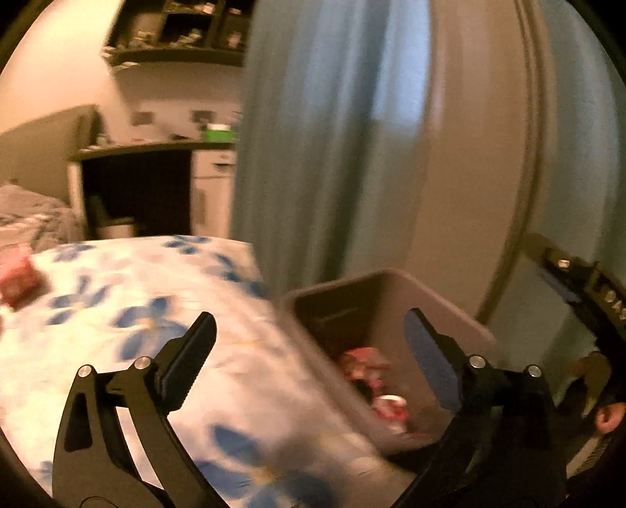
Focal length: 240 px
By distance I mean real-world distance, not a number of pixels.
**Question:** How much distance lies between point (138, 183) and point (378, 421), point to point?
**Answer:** 156 cm

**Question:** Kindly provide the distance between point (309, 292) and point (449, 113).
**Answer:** 40 cm

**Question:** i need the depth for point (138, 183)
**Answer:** 112 cm

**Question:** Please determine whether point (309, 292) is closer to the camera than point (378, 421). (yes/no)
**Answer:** no

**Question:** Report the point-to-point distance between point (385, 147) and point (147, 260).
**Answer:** 52 cm

